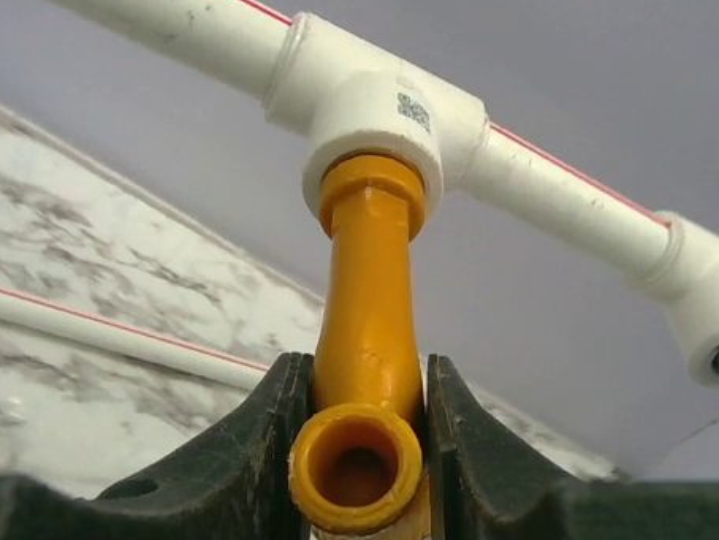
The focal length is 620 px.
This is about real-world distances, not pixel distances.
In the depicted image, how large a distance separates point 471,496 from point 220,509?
0.026m

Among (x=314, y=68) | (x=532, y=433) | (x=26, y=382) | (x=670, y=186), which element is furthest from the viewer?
(x=532, y=433)

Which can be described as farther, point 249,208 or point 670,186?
point 249,208

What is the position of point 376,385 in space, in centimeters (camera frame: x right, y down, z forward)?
(0.3, 2.1, 11.4)

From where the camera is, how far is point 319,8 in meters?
0.543

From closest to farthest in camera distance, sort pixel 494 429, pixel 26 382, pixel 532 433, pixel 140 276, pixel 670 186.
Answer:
pixel 494 429 < pixel 26 382 < pixel 670 186 < pixel 140 276 < pixel 532 433

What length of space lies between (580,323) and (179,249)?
43.4 cm

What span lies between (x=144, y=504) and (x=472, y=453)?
0.141 ft

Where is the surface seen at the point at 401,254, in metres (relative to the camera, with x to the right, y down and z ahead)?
(0.010, -0.004, 0.142)

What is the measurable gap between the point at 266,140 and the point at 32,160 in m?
0.239

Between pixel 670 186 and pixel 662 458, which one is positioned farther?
pixel 662 458

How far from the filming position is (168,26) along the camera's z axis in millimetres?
164

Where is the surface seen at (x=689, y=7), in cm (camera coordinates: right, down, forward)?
(25.6, -20.4, 47.0)

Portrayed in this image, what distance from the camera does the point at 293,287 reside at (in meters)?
0.704

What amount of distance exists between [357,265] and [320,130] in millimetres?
46

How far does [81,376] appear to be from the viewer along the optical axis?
50.5 cm

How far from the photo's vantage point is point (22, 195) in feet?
1.992

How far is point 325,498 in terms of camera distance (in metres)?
0.097

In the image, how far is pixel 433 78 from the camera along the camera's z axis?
7.34 inches

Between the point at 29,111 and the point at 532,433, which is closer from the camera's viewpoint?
the point at 29,111

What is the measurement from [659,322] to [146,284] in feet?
1.718

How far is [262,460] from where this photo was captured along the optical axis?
0.280ft

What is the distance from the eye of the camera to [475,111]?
189mm
